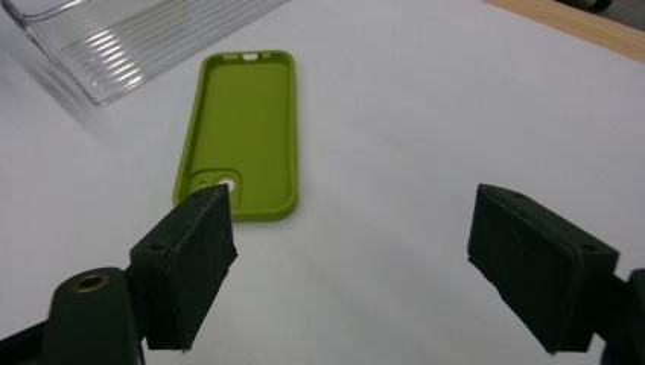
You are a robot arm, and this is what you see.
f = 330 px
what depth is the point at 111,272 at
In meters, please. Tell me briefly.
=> The range from the camera to the point at 111,272 is 0.067 m.
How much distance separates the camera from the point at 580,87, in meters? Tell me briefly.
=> The camera is separated from the point at 580,87 by 0.271 m.
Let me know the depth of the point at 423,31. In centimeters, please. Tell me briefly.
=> Seen from the camera, the point at 423,31 lies at a depth of 31.5 cm.
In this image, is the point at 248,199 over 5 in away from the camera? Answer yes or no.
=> Yes
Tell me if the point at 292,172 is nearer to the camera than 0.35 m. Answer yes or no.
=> Yes
